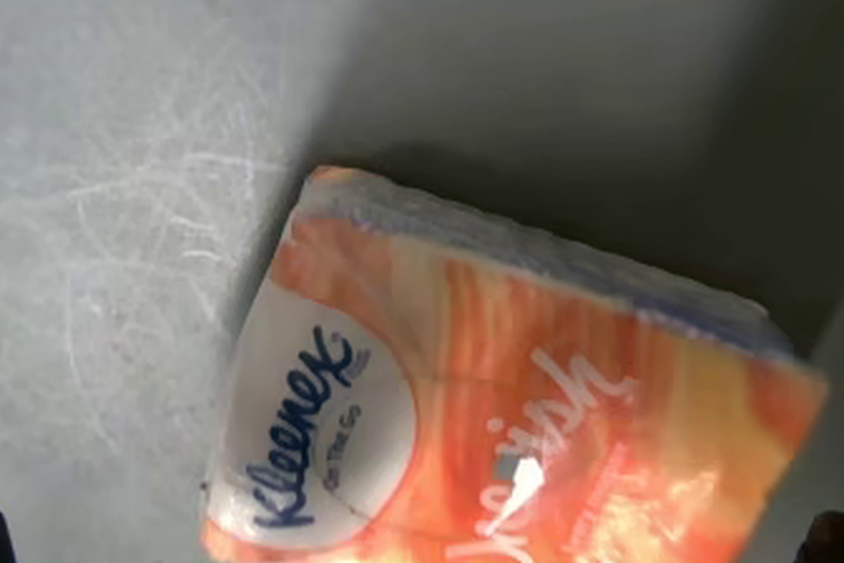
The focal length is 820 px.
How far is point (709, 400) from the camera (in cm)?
10.1
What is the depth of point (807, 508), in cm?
13.4
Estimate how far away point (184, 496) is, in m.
0.139
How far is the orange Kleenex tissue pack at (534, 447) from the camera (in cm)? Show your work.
Actual span ≈ 7.0 cm
Edge pixels: (237, 348), (756, 521)
Span in the image = √((756 - 237)² + (521 - 348)²) = 547 px
Depth = focal length × actual span / span in the image = 820 × 7.0 / 547 = 10.5 cm
